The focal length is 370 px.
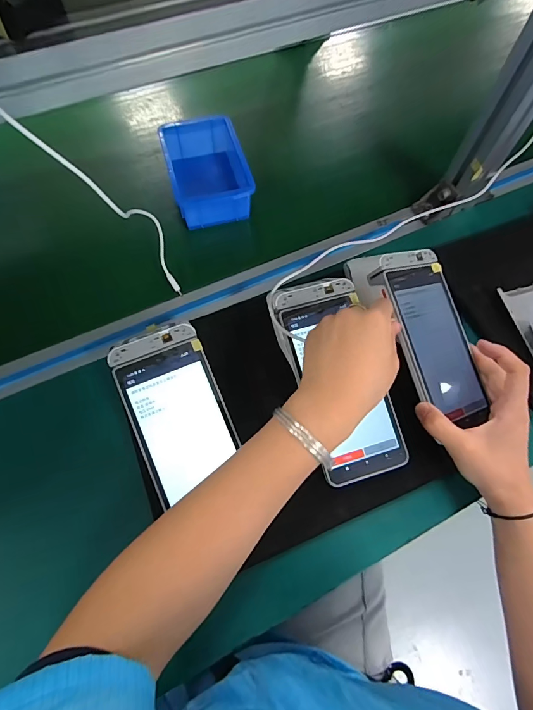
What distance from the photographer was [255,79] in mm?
678

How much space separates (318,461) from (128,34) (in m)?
0.597

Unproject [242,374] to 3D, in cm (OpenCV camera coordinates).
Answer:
(-2.7, 2.2, 40.9)

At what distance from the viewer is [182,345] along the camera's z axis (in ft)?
1.107

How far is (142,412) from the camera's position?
32.5 cm

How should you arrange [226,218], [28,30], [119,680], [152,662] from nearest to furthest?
[119,680]
[152,662]
[28,30]
[226,218]

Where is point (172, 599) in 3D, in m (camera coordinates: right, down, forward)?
(-0.057, 0.149, 0.227)

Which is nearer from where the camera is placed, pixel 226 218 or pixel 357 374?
pixel 357 374

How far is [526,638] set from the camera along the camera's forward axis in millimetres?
297

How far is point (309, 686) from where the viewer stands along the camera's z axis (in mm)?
247

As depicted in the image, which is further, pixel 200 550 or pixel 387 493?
pixel 387 493

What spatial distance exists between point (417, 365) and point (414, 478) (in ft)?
0.353

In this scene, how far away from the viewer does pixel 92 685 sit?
191mm

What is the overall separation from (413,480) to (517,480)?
8.3 cm

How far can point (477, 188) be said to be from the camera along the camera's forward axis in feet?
1.524

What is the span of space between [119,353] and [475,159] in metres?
0.446

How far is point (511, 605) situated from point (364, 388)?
0.751ft

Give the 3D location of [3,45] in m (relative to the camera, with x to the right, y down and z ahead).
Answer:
(-0.192, -0.226, 0.273)

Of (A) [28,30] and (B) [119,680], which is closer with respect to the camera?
(B) [119,680]

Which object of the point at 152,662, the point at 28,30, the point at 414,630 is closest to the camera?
the point at 152,662

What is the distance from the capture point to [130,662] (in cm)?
21.3

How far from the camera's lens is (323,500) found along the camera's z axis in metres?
0.335

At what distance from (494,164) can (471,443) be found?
0.340 metres
